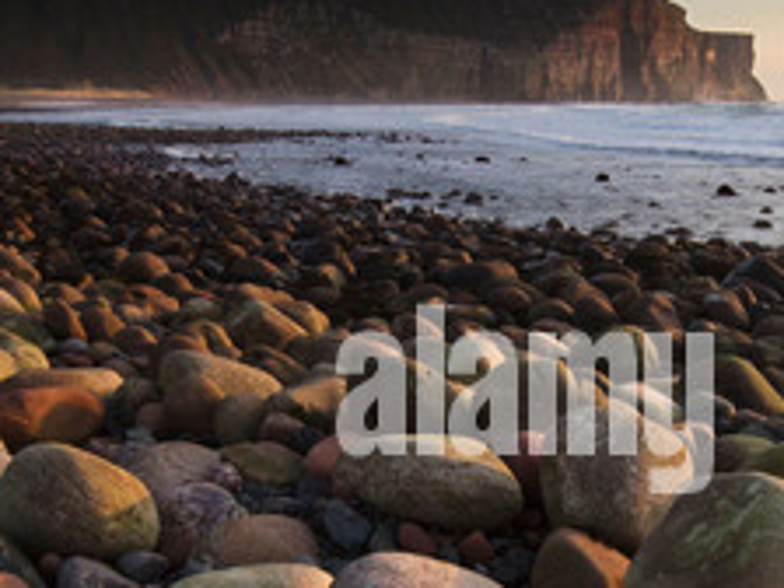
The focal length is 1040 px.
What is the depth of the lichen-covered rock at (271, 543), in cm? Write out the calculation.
Edges: (212, 544), (316, 541)
Actual size ≈ 31.4 cm
Apparent size = √((316 − 212)² + (544 − 541)²) = 104 px
Distance from the camera = focal length × actual size ÷ apparent size = 1040 × 31.4 ÷ 104 = 314.0 cm
